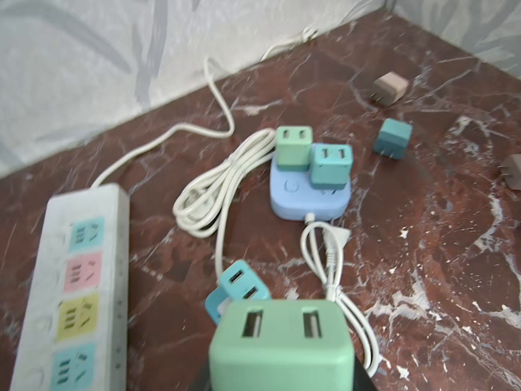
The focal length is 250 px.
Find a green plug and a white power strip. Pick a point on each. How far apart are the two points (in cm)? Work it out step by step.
Green plug: at (282, 346), depth ≈ 6.7 cm
White power strip: at (67, 390), depth ≈ 20.6 cm
Offset across the image ≈ 20.6 cm
Depth offset = 20.6 - 6.7 = 13.9 cm
Distance = sqrt(offset across the image^2 + depth offset^2) = sqrt(20.6^2 + 13.9^2) = 24.9 cm
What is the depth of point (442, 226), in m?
0.31
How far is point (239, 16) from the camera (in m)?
0.45
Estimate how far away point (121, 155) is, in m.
0.37
